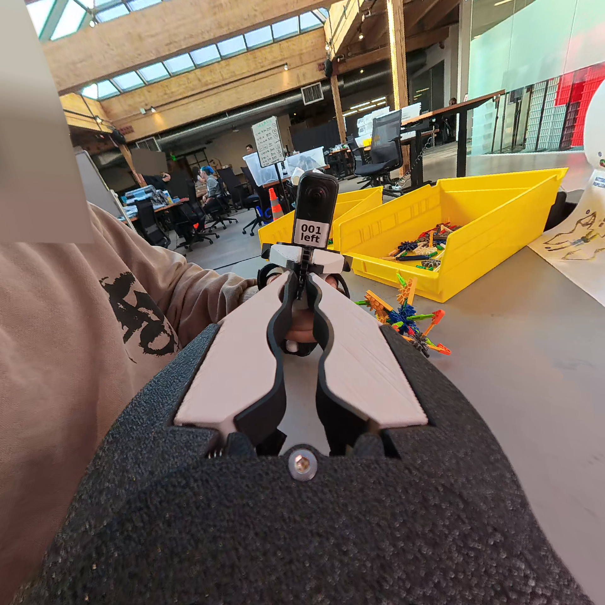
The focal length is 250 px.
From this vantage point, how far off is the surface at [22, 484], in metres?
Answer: 0.164 metres.
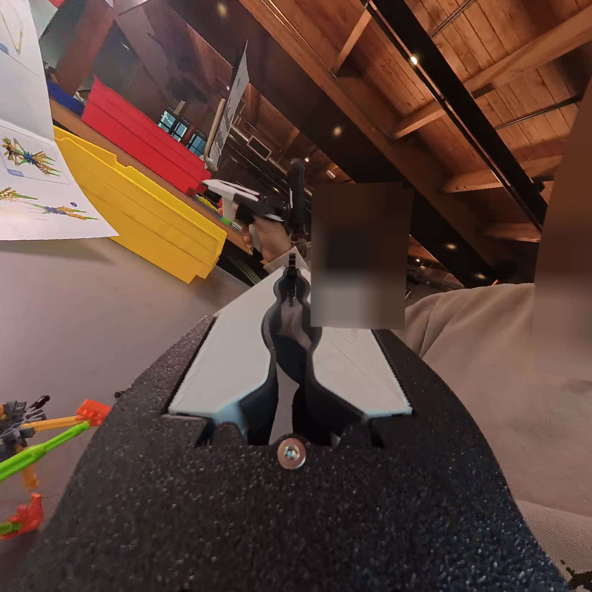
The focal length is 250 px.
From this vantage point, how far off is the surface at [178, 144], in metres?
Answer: 0.644 metres.
